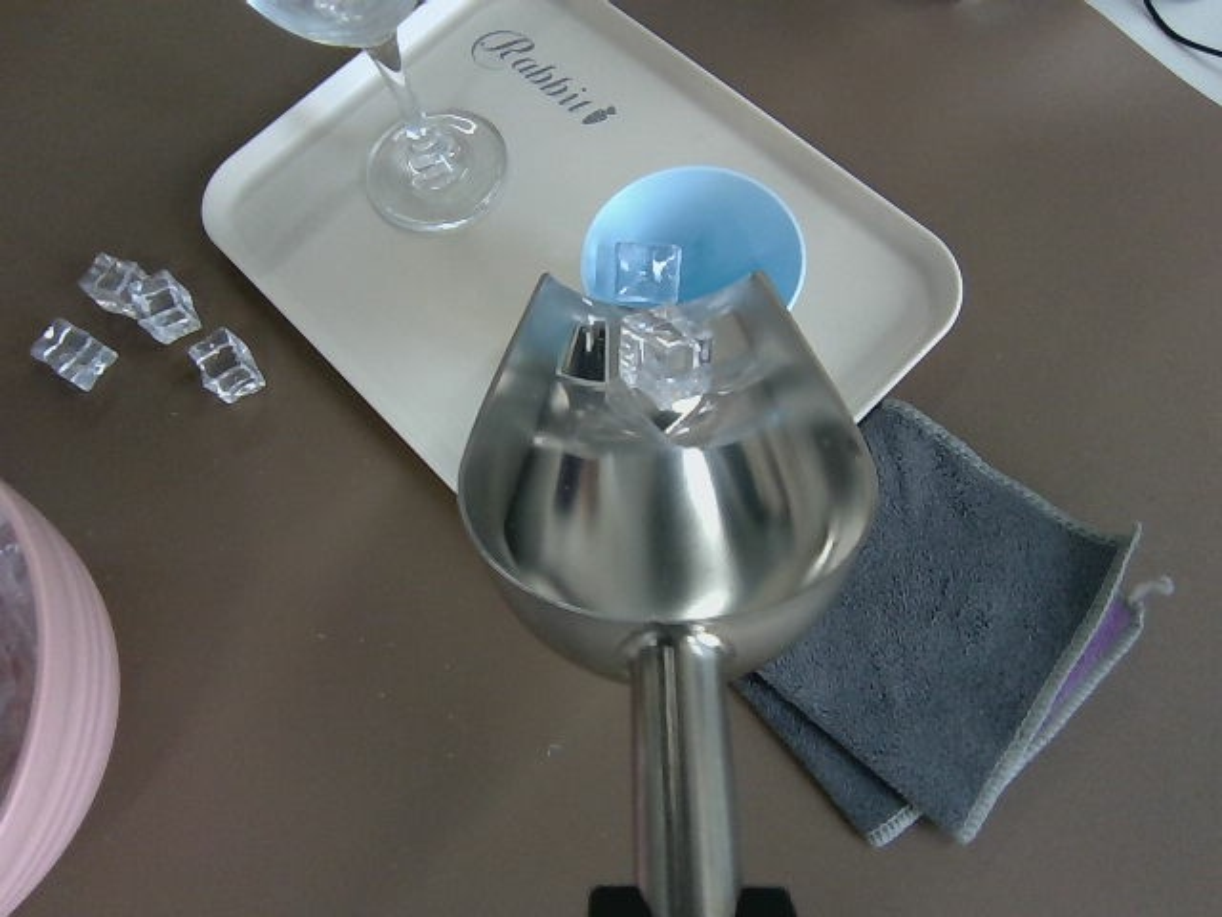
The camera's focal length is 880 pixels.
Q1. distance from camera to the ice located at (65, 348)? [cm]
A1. 40.6

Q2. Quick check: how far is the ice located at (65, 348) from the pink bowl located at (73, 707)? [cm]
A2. 20.1

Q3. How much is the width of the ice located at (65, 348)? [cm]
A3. 2.2

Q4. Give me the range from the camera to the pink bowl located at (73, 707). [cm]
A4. 27.6

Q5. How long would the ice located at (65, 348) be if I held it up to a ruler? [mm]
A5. 32

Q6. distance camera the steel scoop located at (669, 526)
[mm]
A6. 165

